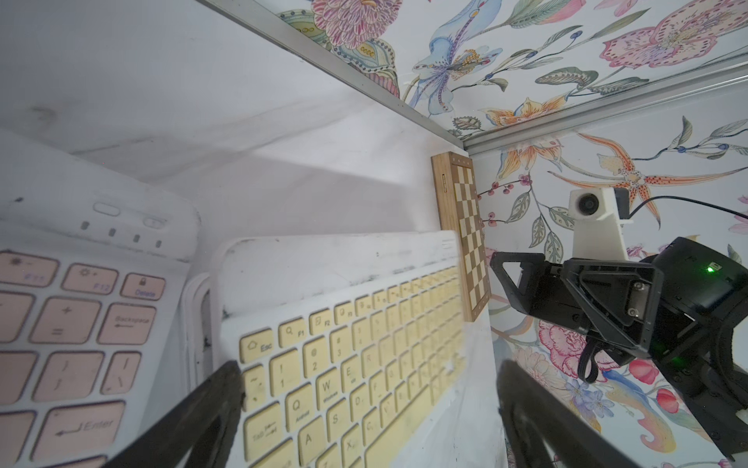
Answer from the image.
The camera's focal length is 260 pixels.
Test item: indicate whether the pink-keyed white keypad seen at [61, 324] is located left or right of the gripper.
Hmm, left.
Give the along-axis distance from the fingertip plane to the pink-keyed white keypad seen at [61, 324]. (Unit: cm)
0.7 cm along the approach axis.
